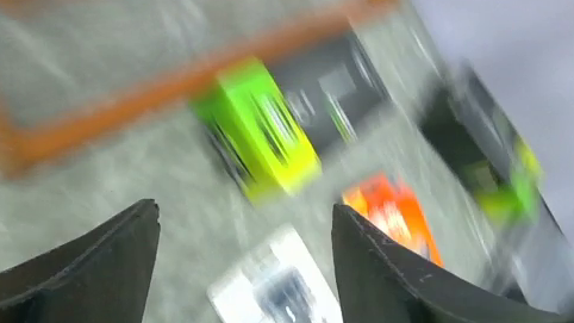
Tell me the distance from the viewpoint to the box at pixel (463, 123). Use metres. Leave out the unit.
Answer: 0.546
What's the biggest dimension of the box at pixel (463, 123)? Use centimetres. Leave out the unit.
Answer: 20.4
